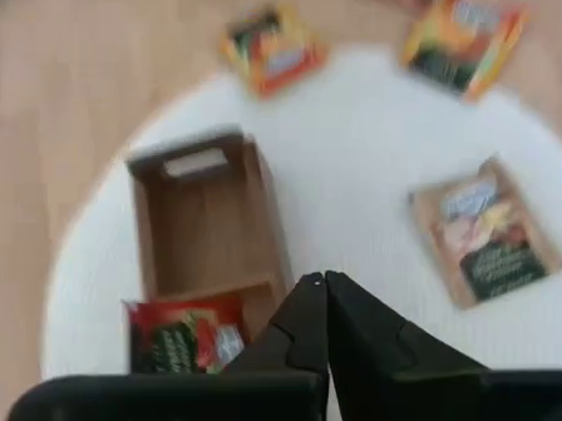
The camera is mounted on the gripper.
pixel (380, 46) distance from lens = 28.9cm
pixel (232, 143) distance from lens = 24.6cm
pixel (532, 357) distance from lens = 21.8cm
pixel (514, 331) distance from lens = 22.3cm
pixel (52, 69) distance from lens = 34.0cm
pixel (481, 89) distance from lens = 26.5cm
